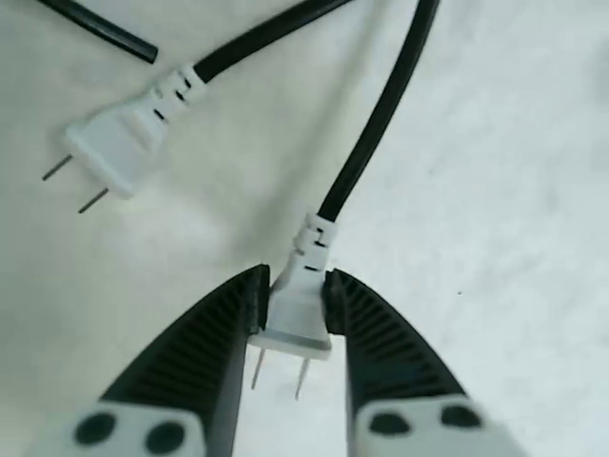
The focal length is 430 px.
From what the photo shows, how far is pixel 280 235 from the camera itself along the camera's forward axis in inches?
5.38

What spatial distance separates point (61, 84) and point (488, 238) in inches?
5.22

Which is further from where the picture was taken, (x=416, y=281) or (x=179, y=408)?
(x=416, y=281)

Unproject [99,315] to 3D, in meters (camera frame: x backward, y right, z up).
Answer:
(-0.152, -0.070, -0.032)

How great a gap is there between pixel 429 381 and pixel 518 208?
0.232ft

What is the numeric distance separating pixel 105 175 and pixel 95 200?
15 mm

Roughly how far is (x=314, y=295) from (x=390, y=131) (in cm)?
5.1

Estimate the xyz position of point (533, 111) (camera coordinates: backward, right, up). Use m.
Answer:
(-0.119, 0.064, 0.031)

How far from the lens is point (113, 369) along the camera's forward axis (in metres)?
0.163

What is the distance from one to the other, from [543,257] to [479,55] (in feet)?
0.220

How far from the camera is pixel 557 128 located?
121 mm

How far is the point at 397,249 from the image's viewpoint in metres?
0.138

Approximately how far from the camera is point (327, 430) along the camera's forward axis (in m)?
0.174

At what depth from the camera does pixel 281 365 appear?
0.159m

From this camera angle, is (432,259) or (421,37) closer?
(421,37)

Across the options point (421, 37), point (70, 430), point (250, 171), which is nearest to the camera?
point (70, 430)

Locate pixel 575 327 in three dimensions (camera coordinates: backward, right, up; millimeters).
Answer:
(-149, 95, -36)

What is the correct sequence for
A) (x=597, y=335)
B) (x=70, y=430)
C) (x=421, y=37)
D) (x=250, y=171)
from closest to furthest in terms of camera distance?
(x=70, y=430)
(x=421, y=37)
(x=250, y=171)
(x=597, y=335)

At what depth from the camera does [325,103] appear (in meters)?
0.119

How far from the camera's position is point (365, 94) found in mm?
118

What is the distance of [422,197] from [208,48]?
0.074 meters

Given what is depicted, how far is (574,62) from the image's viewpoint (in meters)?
0.114

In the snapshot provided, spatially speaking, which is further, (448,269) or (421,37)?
(448,269)
